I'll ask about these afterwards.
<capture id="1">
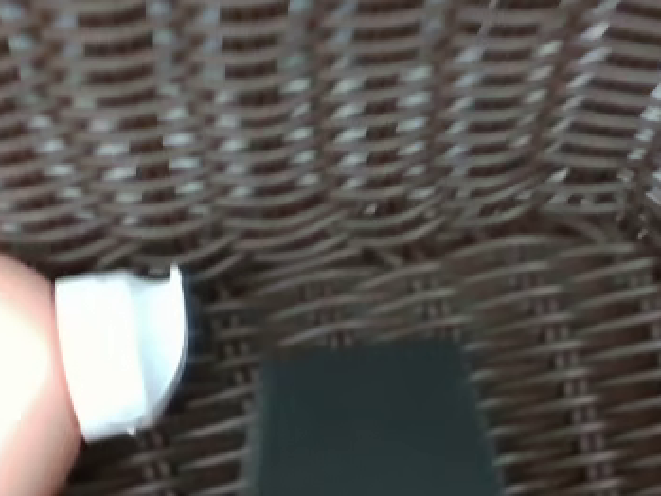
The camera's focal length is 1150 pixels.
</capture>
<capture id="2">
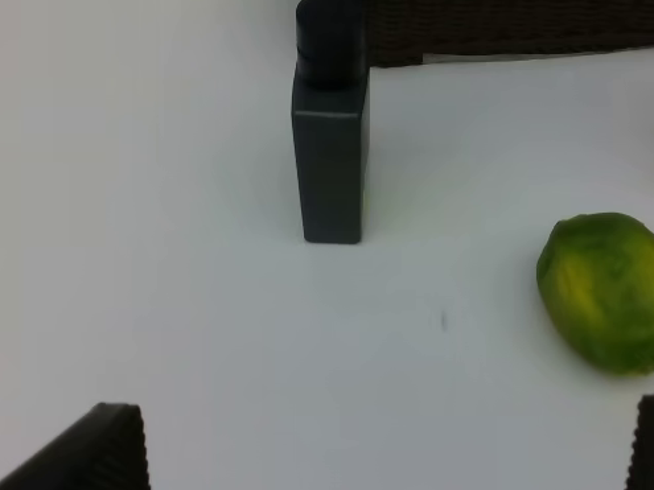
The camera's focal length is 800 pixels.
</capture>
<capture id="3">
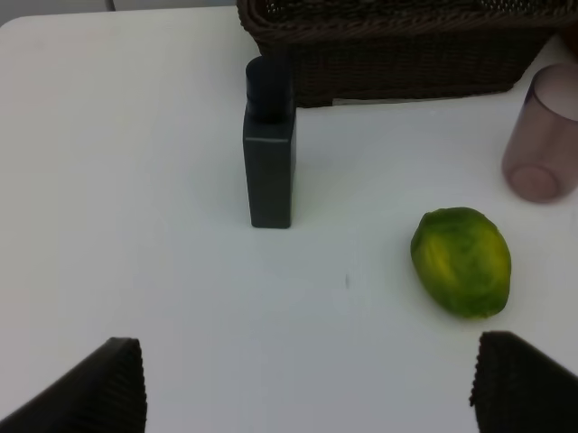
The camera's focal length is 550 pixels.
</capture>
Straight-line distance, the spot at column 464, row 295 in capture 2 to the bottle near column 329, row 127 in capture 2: 128 mm.
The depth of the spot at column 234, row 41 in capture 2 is 570 mm.
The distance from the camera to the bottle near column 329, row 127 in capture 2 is 366 mm.
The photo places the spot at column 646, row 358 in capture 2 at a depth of 374 mm.
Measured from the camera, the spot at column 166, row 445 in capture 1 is 228 mm away.
